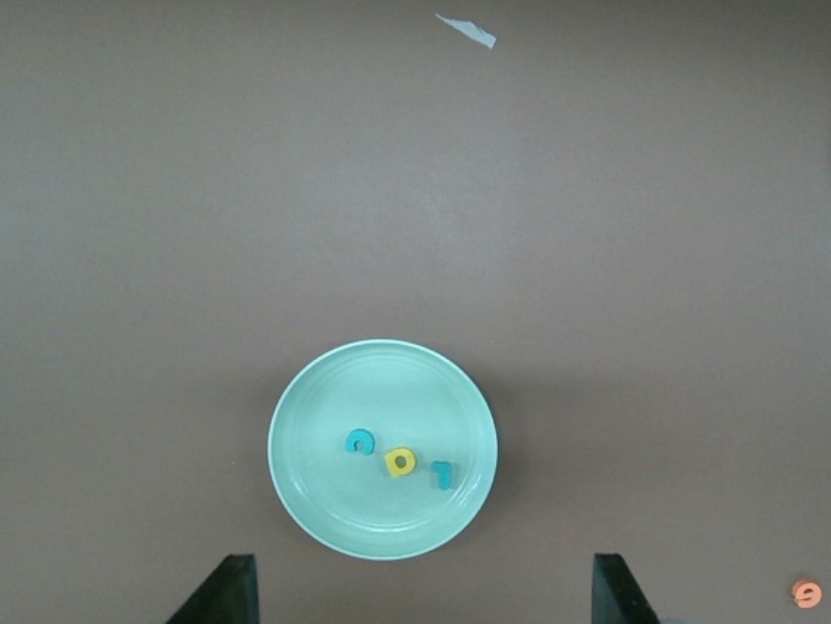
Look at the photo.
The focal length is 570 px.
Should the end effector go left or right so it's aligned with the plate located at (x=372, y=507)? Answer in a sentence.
For alignment with the plate located at (x=372, y=507), the direction of travel is left.
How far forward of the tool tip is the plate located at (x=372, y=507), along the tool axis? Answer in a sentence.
In the gripper's forward direction, the gap from the tips to the plate located at (x=372, y=507) measures 347 mm.
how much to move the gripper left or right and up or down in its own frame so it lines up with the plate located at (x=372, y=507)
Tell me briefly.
It's 73 mm left and 111 mm down.
